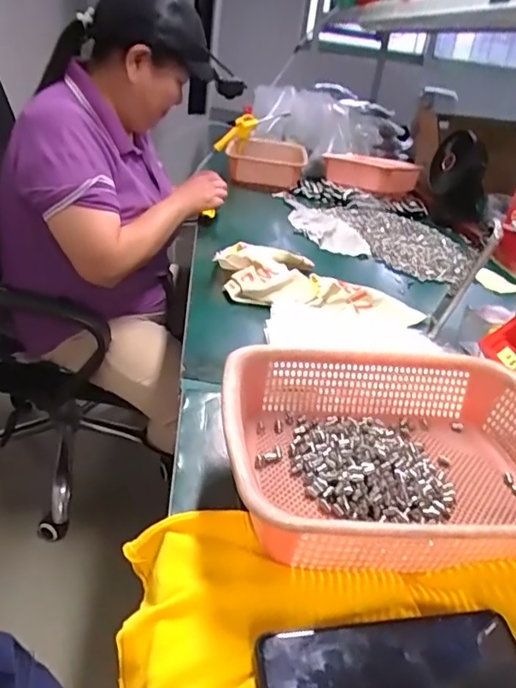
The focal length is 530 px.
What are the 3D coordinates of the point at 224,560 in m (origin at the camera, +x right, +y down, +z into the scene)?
(-0.024, 0.151, 0.368)

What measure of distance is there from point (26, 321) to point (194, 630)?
3.322ft

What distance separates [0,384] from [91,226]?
44.2 centimetres

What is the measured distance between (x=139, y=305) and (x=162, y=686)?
0.955m

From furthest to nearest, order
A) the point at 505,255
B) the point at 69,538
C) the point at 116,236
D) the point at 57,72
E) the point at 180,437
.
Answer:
the point at 69,538
the point at 57,72
the point at 116,236
the point at 505,255
the point at 180,437

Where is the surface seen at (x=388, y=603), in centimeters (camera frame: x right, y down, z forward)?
(8.6, 17.3, 35.1)

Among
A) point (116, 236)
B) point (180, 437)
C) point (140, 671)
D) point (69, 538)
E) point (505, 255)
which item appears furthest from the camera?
point (69, 538)

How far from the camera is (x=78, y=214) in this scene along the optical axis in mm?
860

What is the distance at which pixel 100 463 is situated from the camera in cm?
137.4

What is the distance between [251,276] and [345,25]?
1.804 m

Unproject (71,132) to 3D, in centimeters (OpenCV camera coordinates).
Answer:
(-29.7, -33.7, 84.2)

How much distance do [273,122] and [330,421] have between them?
1242 mm

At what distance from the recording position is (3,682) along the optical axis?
0.649ft

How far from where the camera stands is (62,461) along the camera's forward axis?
4.375ft

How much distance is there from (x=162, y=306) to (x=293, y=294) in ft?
1.618

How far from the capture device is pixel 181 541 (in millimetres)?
381

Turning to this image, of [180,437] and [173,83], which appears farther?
[173,83]

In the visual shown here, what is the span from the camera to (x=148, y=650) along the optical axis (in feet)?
1.046

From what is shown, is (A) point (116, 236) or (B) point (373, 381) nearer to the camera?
(B) point (373, 381)

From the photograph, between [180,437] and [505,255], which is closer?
[180,437]

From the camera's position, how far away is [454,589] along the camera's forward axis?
1.193 ft

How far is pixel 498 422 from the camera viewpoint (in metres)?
0.512

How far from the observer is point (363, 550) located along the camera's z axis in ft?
1.144
